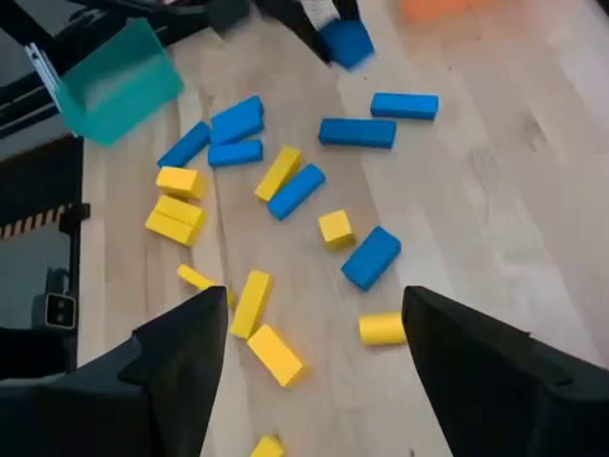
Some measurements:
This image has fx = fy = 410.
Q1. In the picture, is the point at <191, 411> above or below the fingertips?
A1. Below

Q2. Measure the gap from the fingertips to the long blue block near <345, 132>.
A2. Approx. 41.9 cm

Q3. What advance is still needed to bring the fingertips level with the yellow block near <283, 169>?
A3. Approx. 40.6 cm

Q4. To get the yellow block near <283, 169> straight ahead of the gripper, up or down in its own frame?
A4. Down

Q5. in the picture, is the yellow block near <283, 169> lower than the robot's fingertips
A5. No

